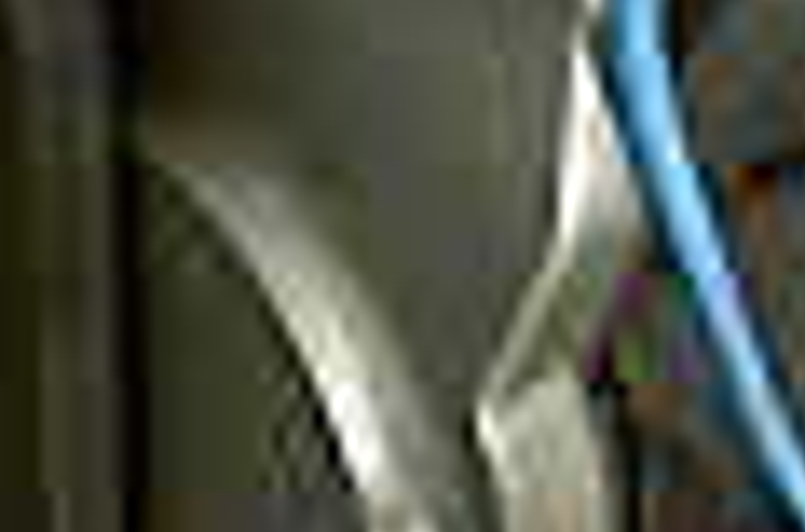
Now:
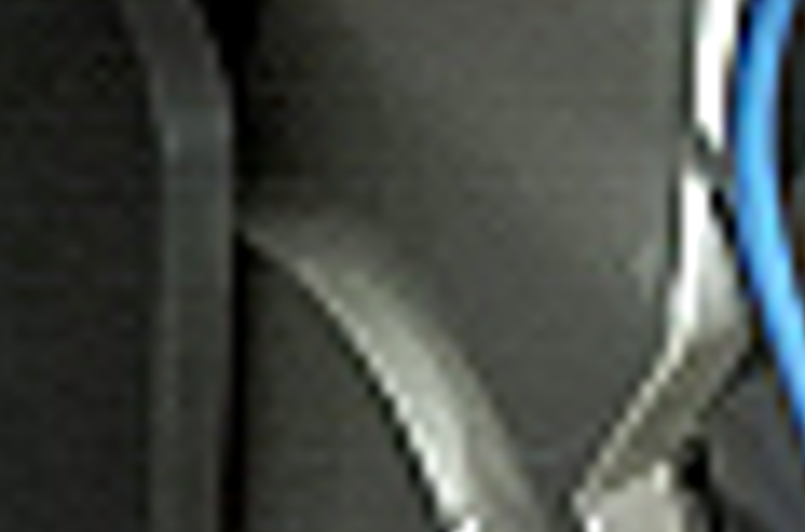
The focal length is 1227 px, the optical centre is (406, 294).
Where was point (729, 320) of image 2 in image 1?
[628, 208]
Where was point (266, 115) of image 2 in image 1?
[145, 17]
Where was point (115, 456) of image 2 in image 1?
[0, 384]
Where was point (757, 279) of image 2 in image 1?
[647, 154]
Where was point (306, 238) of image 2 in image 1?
[189, 145]
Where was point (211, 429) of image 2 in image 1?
[100, 352]
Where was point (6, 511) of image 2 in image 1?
out of view
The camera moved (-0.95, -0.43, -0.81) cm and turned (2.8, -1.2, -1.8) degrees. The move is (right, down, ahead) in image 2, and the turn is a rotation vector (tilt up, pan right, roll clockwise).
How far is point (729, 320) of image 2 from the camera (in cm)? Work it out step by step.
Match in image 1: (628, 208)
Lens distortion: small
Without the rotation = (628, 208) rotated by (-2.8, 1.2, 1.8) degrees = (656, 275)
Shift in x = 656 - 729 = -73 px
Pixels from centre = 656 - 406 = 250 px
Depth = (focal length × move right - pixels from centre × move ahead) / shift = (1227 × (-0.95) - 250 × (-0.81)) / (-73) = (-1165.65 - (-202.5)) / (-73) = -963.15 / (-73) = 13.2 cm
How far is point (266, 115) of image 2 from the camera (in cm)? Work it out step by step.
Match in image 1: (145, 17)
Lens distortion: small
Without the rotation = (145, 17) rotated by (-2.8, 1.2, 1.8) degrees = (182, 73)
Shift in x = 182 - 266 = -84 px
Pixels from centre = 182 - 406 = -224 px
Depth = (focal length × move right - pixels from centre × move ahead) / shift = (1227 × (-0.95) - (-224) × (-0.81)) / (-84) = (-1165.65 - 181.44) / (-84) = -1347.09 / (-84) = 16.0 cm
